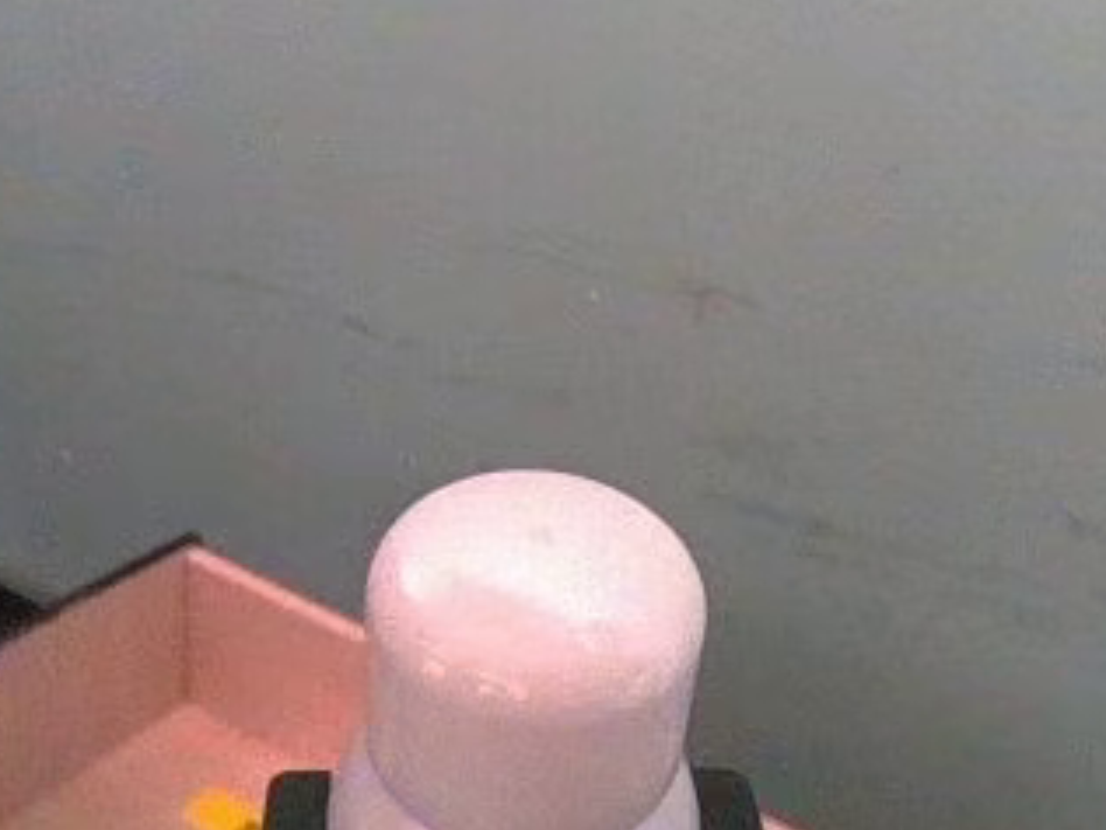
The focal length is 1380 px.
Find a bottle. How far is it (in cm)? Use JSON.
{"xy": [509, 807], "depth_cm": 13.2}
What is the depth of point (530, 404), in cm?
43.0
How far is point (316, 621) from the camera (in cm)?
37.7
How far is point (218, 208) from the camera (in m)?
0.480
